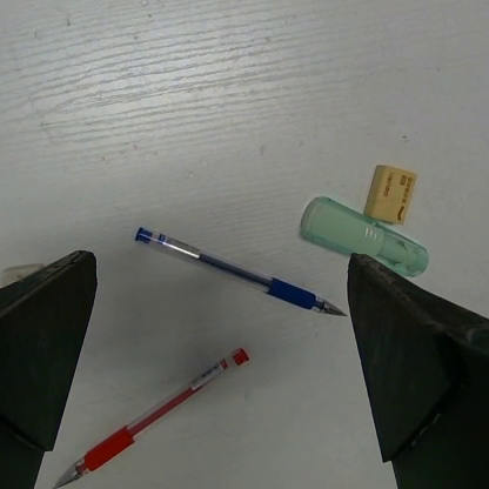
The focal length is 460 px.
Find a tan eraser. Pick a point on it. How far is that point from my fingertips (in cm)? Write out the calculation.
Where the fingertips would meet: at (219, 263), depth ≈ 14.9 cm
Tan eraser: at (392, 193), depth ≈ 27.5 cm
Forward = object depth - fingertip depth = 27.5 - 14.9 = 12.6 cm
Right of the fingertips ≈ 9.9 cm
Down from the fingertips ≈ -2.7 cm
Straight-line distance = sqrt(forward^2 + right^2 + down^2) = sqrt(12.6^2 + 9.9^2 + (-2.7)^2) = 16.2 cm
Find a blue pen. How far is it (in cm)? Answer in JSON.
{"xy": [280, 288], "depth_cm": 27.7}
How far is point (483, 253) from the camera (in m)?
0.304
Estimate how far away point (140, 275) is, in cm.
26.7
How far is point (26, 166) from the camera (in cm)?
25.0
